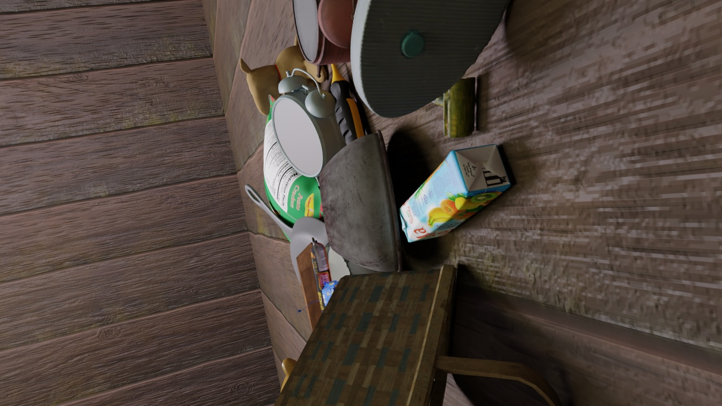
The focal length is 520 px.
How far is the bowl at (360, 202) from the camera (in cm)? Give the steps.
Endpoints: (358, 137), (382, 272)
Real span ≈ 13.8 cm
Span in pixels = √((382 − 358)² + (272 − 137)²) = 137 px
Distance from the camera = focal length × real span / span in pixels = 520 × 13.8 / 137 = 52.4 cm
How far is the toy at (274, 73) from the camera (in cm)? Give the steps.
Endpoints: (257, 108), (326, 68)
Real span ≈ 11.9 cm
Span in pixels = √((326 − 257)² + (108 − 68)²) = 80 px
Distance from the camera = focal length × real span / span in pixels = 520 × 11.9 / 80 = 77.3 cm
